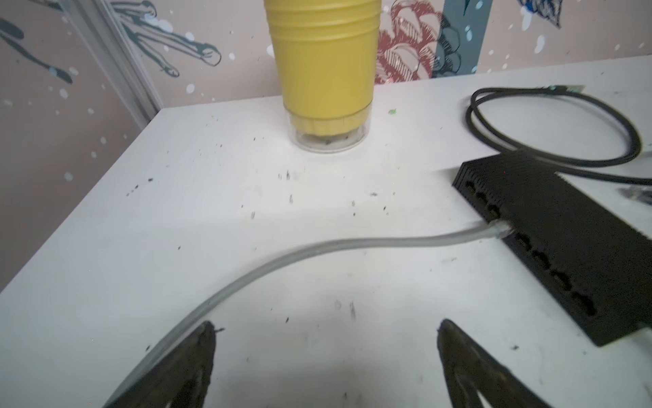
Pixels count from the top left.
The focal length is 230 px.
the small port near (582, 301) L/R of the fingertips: right
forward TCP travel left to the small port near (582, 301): 3.5 cm
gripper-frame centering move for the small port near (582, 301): right by 15.9 cm / down by 2.7 cm
